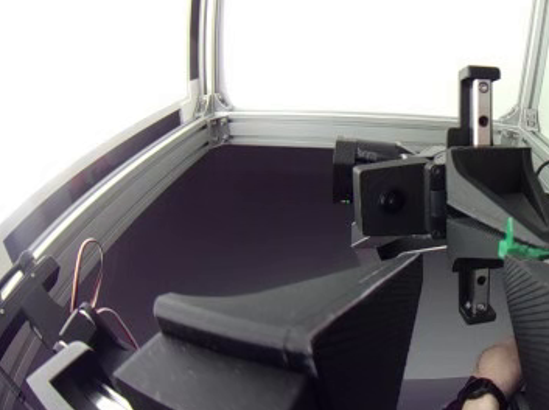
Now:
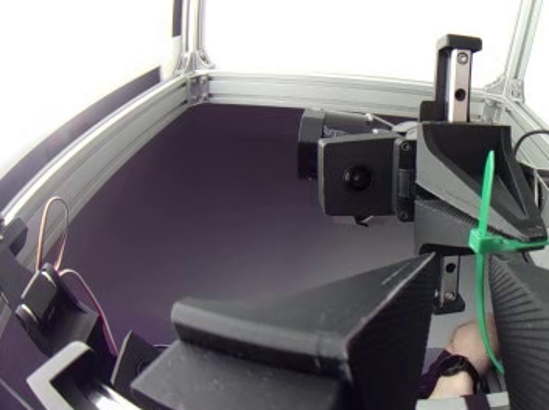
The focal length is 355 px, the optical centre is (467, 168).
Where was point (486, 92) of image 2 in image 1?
[502, 123]
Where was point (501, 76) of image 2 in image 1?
[516, 107]
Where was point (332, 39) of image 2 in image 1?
[348, 79]
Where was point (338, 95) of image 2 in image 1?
[358, 134]
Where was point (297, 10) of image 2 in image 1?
[313, 51]
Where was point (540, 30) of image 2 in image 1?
out of view
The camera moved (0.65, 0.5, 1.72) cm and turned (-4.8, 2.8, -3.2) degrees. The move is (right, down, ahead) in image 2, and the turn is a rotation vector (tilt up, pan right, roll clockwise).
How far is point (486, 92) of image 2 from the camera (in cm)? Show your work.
In image 1: (502, 123)
Lens distortion: small
Without the rotation = (502, 123) rotated by (4.8, -2.8, 3.2) degrees = (488, 94)
Parallax in x = 488 - 486 = 2 px, too small to triangulate
Depth by eye ≈ 77.8 cm
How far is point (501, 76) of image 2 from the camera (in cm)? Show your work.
In image 1: (516, 107)
Lens distortion: small
Without the rotation = (516, 107) rotated by (4.8, -2.8, 3.2) degrees = (503, 79)
Parallax in y = 79 - 76 = 3 px, too small to triangulate
Depth by eye ≈ 78.8 cm
